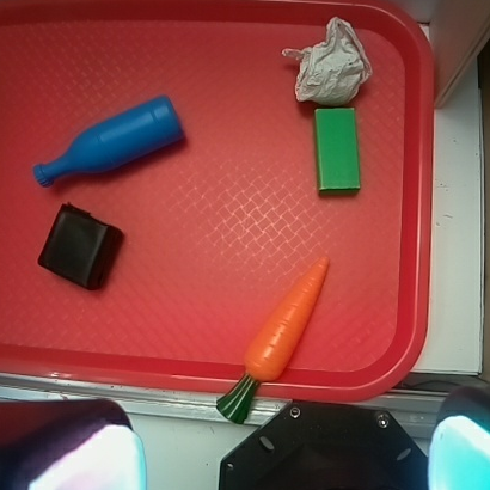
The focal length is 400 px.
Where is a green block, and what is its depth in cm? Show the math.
Position in the image: (338, 148)
Opposite edges: (334, 107), (339, 192)
Span in the image = sqrt((339 - 334)^2 + (192 - 107)^2) = 85 px
Real span ≈ 6.4 cm
Distance from the camera = focal length * real span / span in the image = 400 * 6.4 / 85 = 30.1 cm
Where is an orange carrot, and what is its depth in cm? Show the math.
Position in the image: (280, 331)
Opposite edges: (226, 418), (328, 265)
Span in the image = sqrt((328 - 226)^2 + (418 - 265)^2) = 184 px
Real span ≈ 12.9 cm
Distance from the camera = focal length * real span / span in the image = 400 * 12.9 / 184 = 28.0 cm
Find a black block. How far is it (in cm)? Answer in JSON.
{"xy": [81, 244], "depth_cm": 27.5}
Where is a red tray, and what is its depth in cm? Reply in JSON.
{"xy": [208, 336], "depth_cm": 29.3}
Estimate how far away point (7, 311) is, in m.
0.300
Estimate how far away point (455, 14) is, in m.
0.259
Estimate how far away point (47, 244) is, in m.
0.276
